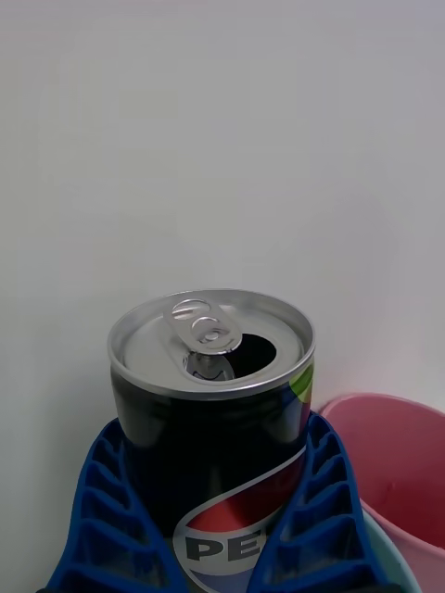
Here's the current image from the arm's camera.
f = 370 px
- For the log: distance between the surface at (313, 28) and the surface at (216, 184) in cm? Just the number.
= 9.6
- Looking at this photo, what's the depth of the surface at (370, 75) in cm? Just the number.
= 21.5
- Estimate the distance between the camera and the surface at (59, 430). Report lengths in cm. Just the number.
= 17.7
